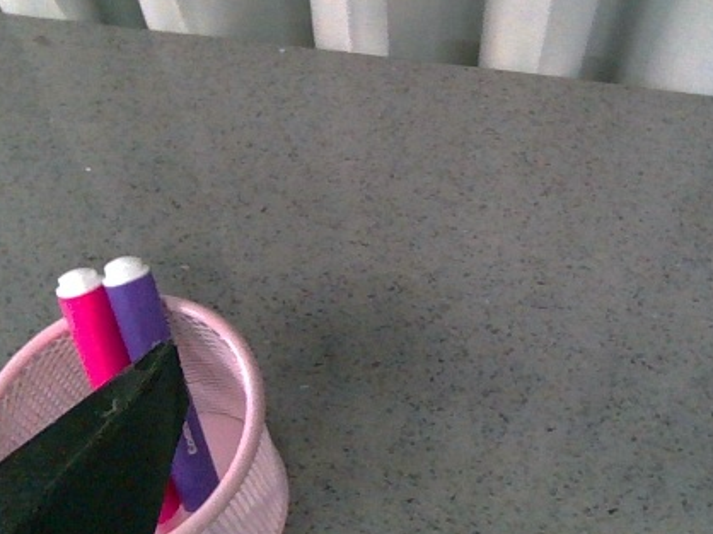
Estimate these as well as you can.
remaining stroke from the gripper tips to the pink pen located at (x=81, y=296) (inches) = 3.8
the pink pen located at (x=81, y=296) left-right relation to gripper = left
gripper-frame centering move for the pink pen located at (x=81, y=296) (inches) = 4.3 left; 2.4 down
